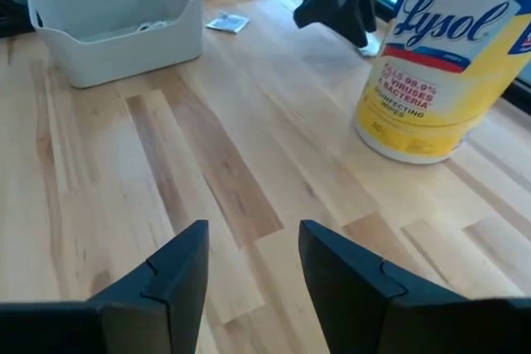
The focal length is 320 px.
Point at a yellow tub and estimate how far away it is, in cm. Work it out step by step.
Position in the image: (433, 84)
Edges: (381, 45), (500, 95)
Size in the image = sqrt((500 - 381)^2 + (95 - 45)^2) = 129 px
Physical size: about 9.7 cm
Depth = focal length * physical size / size in the image = 320 * 9.7 / 129 = 24.1 cm
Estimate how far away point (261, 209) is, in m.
0.283
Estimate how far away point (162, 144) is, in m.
0.334
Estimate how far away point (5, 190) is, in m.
0.299
